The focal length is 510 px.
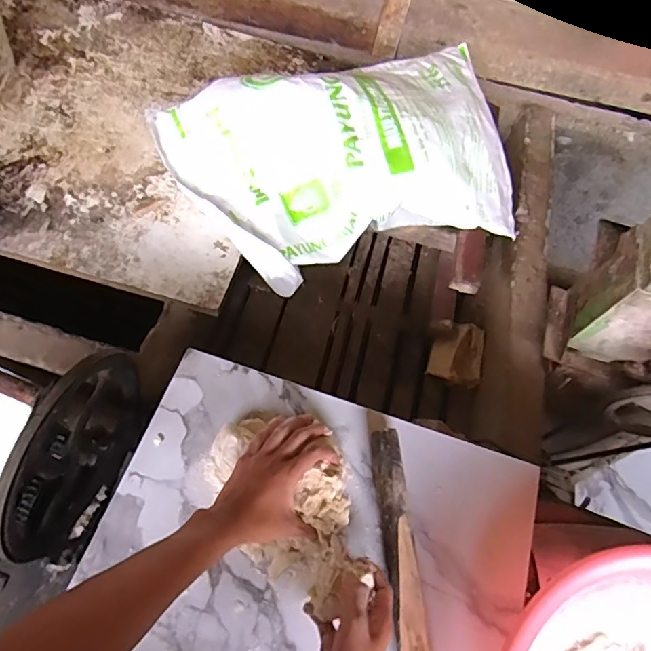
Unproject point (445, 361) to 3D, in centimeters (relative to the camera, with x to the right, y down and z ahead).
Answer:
(26.0, 7.7, 111.5)

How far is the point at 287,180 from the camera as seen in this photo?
996 mm

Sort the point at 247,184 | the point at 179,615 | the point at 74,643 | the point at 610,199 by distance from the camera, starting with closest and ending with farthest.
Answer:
the point at 74,643
the point at 179,615
the point at 247,184
the point at 610,199

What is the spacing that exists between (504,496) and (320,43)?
1201mm

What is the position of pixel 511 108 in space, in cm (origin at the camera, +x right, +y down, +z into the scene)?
(50.2, -58.4, 138.4)

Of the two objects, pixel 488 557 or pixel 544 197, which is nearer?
pixel 488 557

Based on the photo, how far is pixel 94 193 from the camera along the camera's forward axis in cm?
103.8

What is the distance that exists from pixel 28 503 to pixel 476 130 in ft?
3.176

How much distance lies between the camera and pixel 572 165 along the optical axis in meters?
1.467

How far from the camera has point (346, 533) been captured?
61.0 centimetres

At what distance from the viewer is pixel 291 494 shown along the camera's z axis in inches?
21.90

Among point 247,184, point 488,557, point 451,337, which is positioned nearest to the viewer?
point 488,557

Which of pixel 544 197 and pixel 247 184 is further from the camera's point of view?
pixel 544 197

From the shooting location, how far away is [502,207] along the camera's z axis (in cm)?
107.1

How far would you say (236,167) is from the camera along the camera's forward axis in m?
0.990

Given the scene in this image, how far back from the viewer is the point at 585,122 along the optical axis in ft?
4.446

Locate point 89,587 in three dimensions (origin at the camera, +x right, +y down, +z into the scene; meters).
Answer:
(-0.177, 0.197, 0.386)

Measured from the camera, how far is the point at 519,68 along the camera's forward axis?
4.324ft

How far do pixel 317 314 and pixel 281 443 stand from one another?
0.604 m

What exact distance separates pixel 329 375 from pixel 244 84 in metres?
0.597

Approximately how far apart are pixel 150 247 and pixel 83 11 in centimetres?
72.6

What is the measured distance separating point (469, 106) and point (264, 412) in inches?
29.88

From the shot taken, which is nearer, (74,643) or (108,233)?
(74,643)
